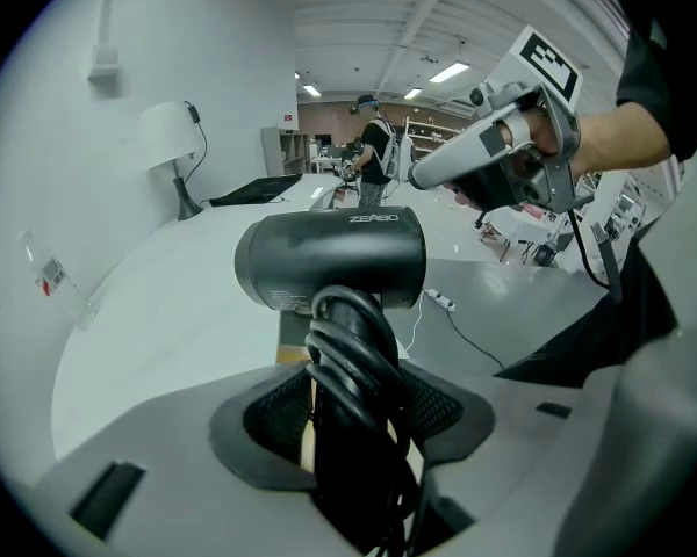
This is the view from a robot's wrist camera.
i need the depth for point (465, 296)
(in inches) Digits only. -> 46.8
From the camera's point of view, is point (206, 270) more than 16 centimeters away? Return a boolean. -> True
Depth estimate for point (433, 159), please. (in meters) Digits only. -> 0.113
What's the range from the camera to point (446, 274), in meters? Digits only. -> 1.374
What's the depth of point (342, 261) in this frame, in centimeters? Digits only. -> 10.9
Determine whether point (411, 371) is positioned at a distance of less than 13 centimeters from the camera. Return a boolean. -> True
